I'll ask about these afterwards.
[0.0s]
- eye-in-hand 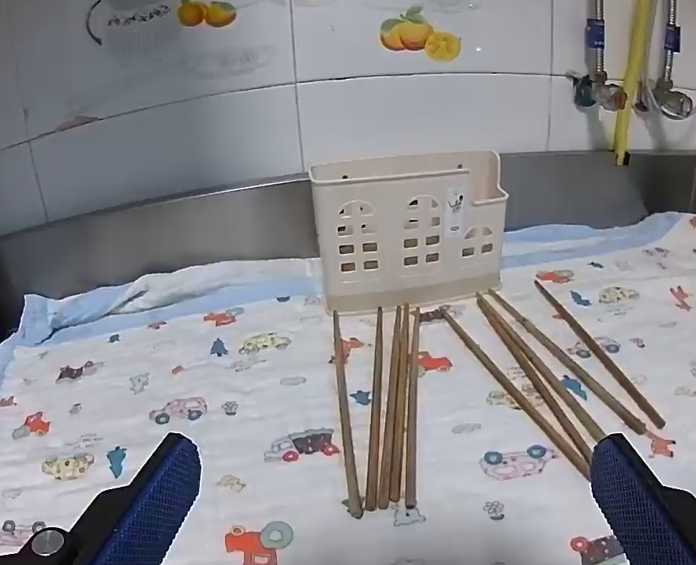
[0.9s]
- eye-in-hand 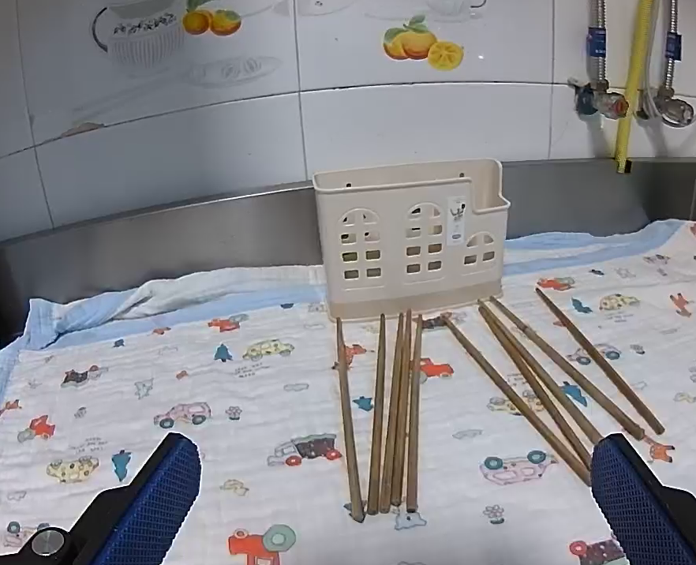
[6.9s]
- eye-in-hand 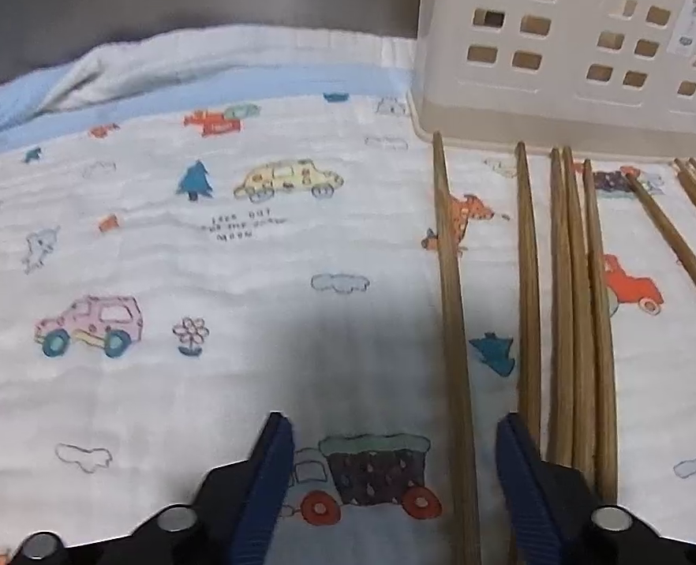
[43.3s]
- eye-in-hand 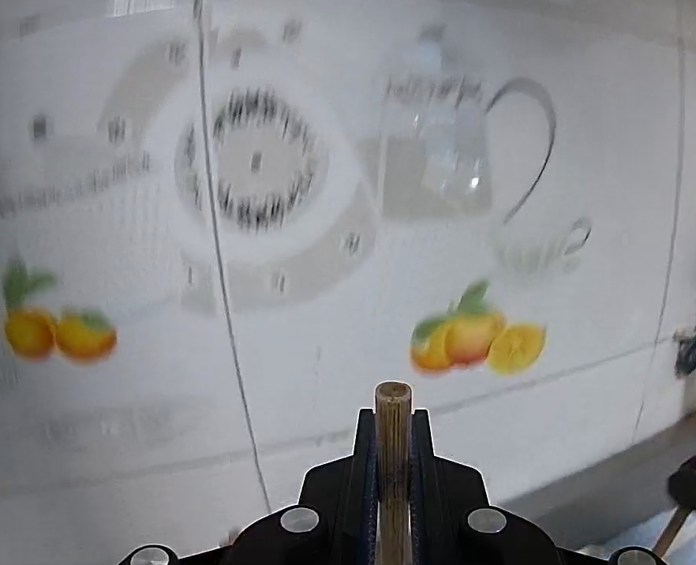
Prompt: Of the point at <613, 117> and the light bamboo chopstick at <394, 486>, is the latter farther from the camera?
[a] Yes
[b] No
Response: [b] No

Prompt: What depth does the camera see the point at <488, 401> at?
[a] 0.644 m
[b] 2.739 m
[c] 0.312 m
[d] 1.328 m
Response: [c] 0.312 m

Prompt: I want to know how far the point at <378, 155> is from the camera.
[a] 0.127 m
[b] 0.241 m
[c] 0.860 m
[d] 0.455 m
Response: [b] 0.241 m

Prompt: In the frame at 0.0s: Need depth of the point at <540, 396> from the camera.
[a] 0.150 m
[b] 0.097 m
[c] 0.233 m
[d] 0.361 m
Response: [d] 0.361 m

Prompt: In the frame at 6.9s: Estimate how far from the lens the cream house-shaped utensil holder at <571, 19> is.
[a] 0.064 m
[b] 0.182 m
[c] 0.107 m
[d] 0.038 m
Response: [b] 0.182 m

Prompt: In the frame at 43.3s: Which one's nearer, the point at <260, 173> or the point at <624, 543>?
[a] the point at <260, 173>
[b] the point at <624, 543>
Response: [a] the point at <260, 173>

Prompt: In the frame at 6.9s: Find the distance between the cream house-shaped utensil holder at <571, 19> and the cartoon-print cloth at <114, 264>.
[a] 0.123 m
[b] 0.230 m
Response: [b] 0.230 m

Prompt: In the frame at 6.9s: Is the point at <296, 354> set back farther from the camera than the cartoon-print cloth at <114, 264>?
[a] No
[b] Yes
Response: [a] No

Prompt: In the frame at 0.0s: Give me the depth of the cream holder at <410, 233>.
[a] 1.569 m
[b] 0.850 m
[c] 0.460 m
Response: [c] 0.460 m

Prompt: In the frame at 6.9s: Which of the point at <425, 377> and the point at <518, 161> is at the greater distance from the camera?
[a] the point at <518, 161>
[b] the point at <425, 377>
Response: [a] the point at <518, 161>

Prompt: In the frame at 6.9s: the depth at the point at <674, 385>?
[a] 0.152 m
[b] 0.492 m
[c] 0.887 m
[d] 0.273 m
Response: [a] 0.152 m

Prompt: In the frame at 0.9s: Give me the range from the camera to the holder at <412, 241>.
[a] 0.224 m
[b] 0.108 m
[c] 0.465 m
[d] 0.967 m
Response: [c] 0.465 m

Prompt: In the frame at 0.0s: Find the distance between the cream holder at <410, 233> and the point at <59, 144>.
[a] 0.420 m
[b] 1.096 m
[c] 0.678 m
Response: [a] 0.420 m

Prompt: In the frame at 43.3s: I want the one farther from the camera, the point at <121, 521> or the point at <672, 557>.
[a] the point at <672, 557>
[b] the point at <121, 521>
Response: [a] the point at <672, 557>

